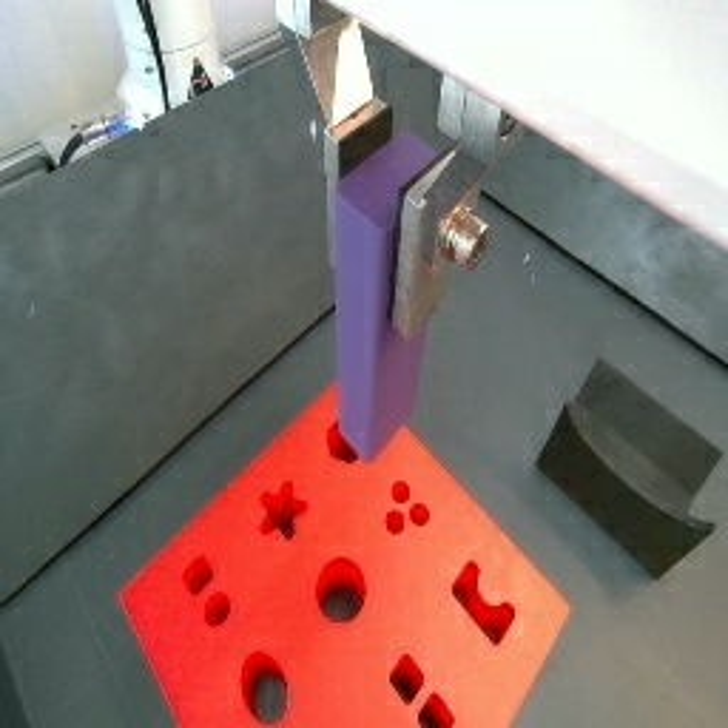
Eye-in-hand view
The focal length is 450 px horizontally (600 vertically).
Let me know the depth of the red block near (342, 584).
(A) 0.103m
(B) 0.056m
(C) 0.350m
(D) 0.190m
C
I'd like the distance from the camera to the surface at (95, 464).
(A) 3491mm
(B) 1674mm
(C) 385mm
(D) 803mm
C
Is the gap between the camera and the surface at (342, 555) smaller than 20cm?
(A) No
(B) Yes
A
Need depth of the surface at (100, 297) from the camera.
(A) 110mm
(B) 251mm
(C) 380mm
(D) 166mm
C
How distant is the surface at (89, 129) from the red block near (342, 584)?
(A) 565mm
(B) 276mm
A
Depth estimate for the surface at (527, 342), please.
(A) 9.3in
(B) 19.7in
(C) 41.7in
B
